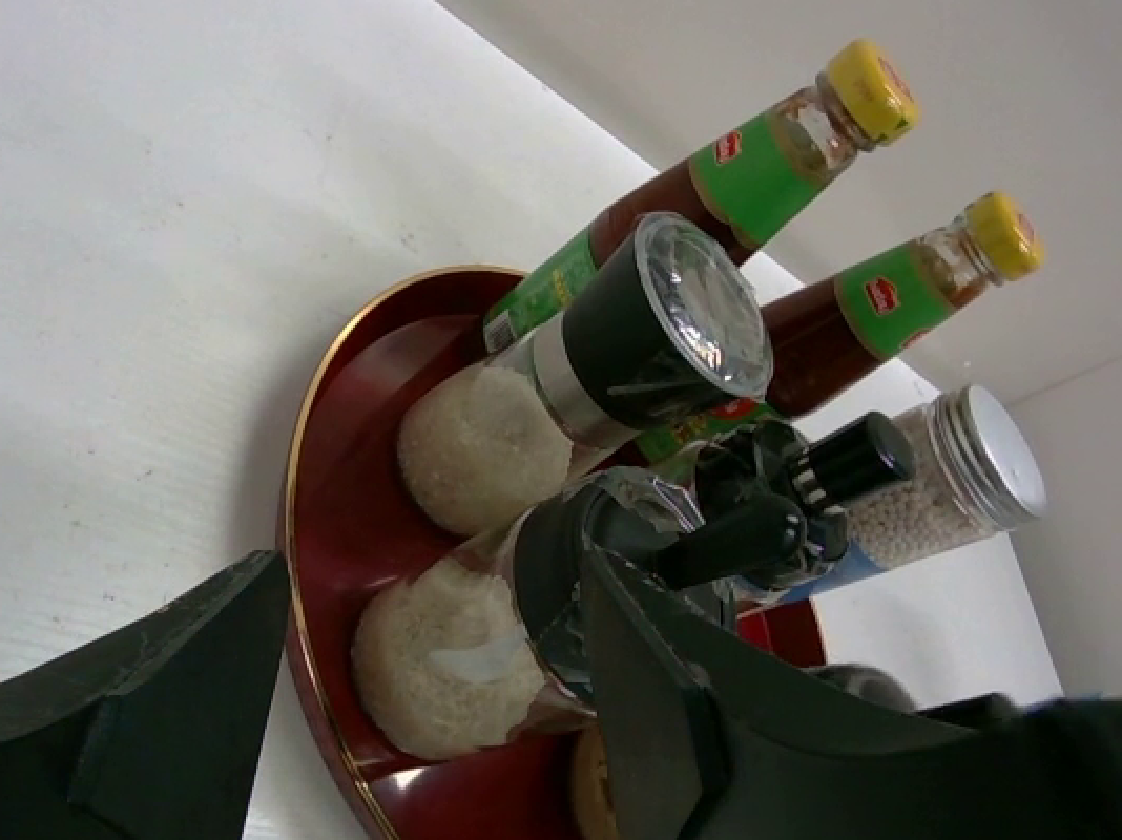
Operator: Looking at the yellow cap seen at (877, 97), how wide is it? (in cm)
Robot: Around 1.9 centimeters, I'd say.
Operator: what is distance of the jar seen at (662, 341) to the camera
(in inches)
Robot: 8.9 inches.
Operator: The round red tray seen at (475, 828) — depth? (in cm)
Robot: It's about 27.7 centimeters away.
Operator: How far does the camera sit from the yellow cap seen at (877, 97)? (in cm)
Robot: Looks like 24.6 centimeters.
